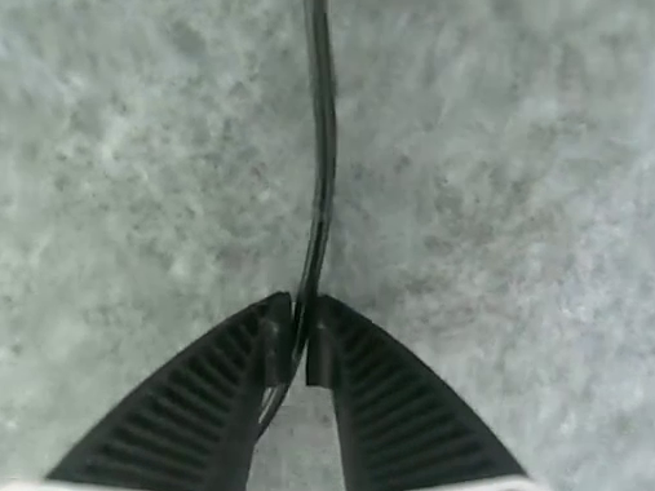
What's the camera depth reading for pixel column 111, row 13?
A. 18.4 cm
B. 9.9 cm
-> B. 9.9 cm
What's the camera depth reading for pixel column 552, row 27?
A. 9.8 cm
B. 2.6 cm
C. 5.0 cm
-> A. 9.8 cm
What's the camera depth reading for pixel column 150, row 17?
A. 4.6 cm
B. 9.9 cm
C. 2.1 cm
-> B. 9.9 cm
What's the camera depth reading for pixel column 247, row 313?
A. 11.8 cm
B. 6.7 cm
-> A. 11.8 cm
What's the camera depth reading for pixel column 470, row 458?
A. 4.2 cm
B. 3.0 cm
C. 8.6 cm
D. 6.0 cm
-> C. 8.6 cm
What's the camera depth reading for pixel column 377, row 327?
A. 4.6 cm
B. 11.3 cm
C. 7.2 cm
-> B. 11.3 cm
